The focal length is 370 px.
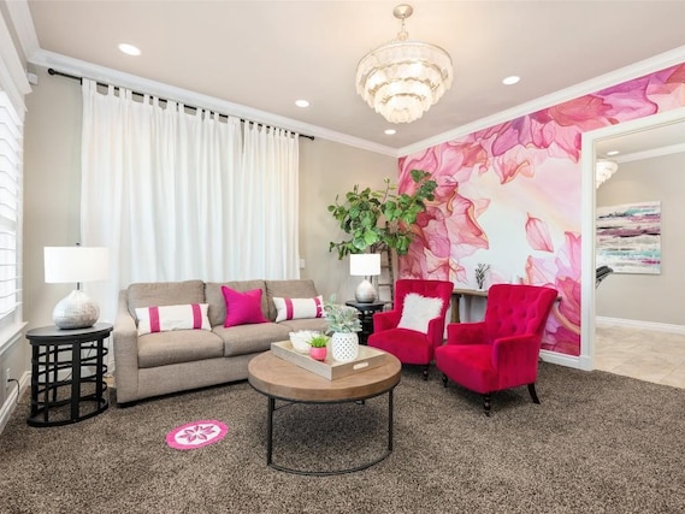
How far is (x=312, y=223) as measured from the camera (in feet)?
16.7

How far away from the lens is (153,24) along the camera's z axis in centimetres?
284

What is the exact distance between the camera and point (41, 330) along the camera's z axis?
2.71m

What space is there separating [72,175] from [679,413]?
17.7ft

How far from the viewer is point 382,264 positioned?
5.63 metres

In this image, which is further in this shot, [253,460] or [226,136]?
[226,136]

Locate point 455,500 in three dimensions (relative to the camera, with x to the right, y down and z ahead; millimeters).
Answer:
(533, 1140, 1714)

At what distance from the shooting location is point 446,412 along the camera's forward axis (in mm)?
2707

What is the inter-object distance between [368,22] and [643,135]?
451cm

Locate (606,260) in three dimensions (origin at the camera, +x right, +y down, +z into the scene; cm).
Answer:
(457, 6, 624)

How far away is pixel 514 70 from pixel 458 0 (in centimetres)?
125

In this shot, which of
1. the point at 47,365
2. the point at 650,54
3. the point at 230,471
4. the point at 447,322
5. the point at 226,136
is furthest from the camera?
the point at 447,322

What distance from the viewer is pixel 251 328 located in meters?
3.49

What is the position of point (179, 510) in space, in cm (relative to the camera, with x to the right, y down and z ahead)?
(-73, 114, 167)

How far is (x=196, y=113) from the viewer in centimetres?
407

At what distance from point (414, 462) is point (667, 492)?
47.8 inches

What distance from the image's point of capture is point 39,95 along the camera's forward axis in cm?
336

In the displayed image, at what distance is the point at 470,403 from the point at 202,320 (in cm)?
246

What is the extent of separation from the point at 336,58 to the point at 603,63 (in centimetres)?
243

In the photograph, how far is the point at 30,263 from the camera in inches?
130

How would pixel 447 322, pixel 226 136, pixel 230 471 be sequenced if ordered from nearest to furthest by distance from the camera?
1. pixel 230 471
2. pixel 226 136
3. pixel 447 322

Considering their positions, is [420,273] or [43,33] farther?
[420,273]
